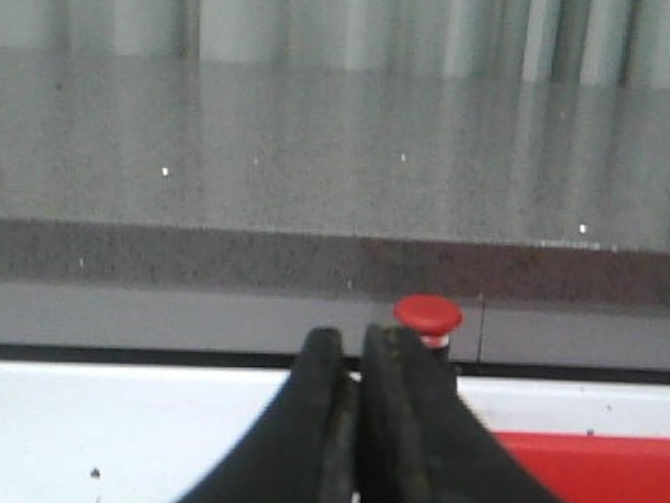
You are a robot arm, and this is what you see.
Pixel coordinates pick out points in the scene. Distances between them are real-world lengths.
Prompt: How far are pixel x=395, y=289 and pixel x=263, y=315 from each other?
Response: 3.5 in

Prompt: Is the distance from the camera to pixel x=160, y=177 smaller than the distance from the camera to pixel x=328, y=380?
Response: no

Prompt: Roughly how far is pixel x=328, y=380 from pixel x=535, y=45 in the actual scene?
Response: 38.9 in

Prompt: Determine whether pixel x=535, y=45 is positioned farther from the camera than pixel x=263, y=315.
Response: yes

